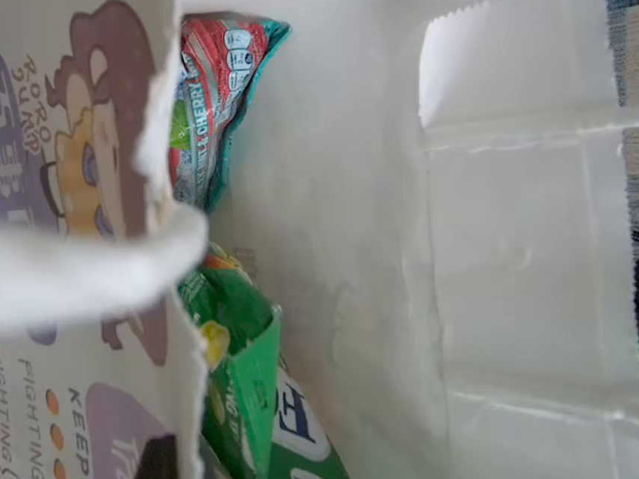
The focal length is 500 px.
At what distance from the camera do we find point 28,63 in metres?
0.088

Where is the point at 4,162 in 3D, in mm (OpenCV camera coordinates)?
(-74, -16, 103)

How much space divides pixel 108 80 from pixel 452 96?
130mm

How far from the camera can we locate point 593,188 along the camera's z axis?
17.8cm

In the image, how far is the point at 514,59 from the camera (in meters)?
0.169

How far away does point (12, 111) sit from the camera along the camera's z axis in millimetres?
96

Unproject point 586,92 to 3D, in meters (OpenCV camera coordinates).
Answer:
(0.073, -0.041, 0.168)

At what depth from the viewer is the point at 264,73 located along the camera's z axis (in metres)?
0.226

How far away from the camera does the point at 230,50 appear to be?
0.219 m

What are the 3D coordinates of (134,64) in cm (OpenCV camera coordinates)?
(-2.8, -2.5, 7.0)

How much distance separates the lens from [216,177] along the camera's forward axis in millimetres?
263

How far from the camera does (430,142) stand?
18.8cm

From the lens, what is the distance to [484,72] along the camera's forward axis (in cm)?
17.3
